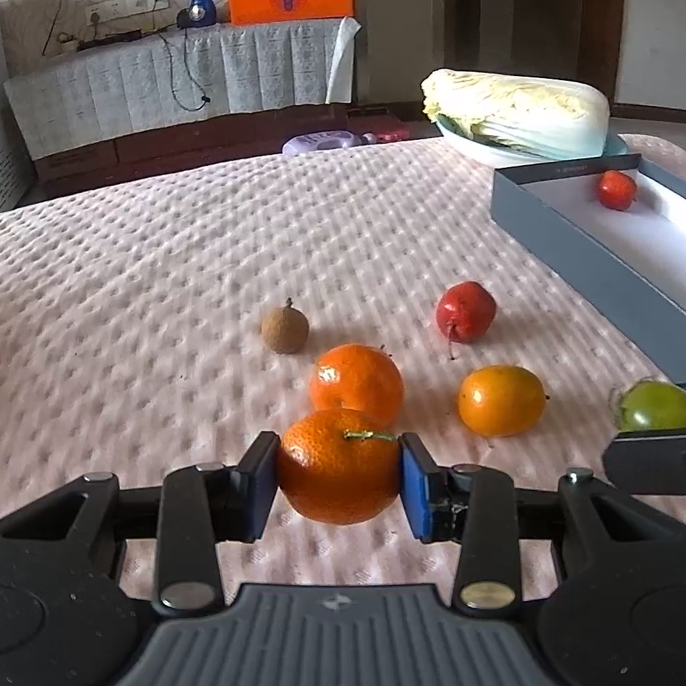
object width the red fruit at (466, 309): 33mm
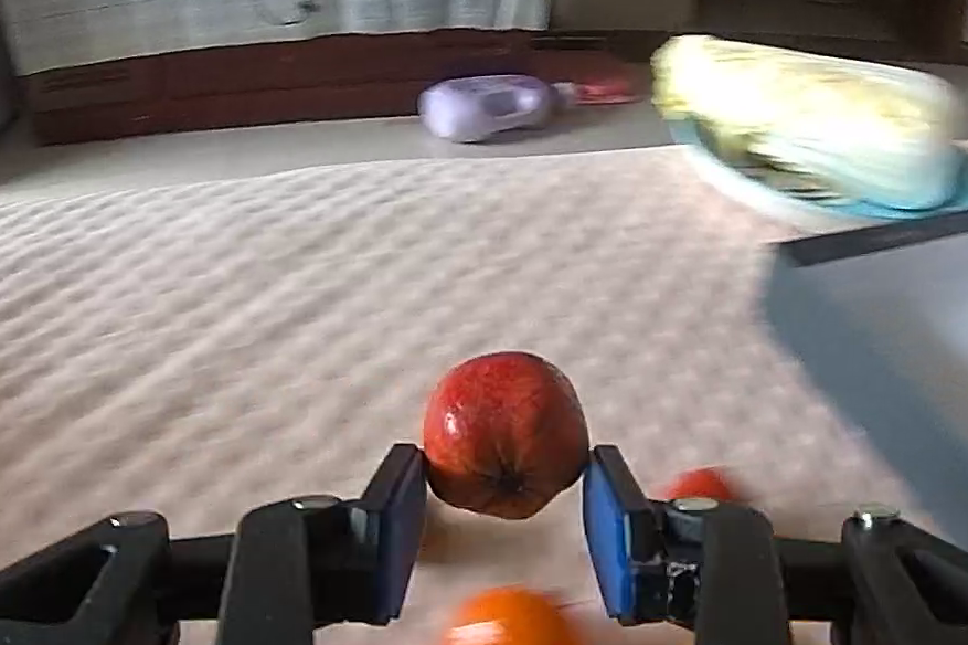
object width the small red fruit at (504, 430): 31mm
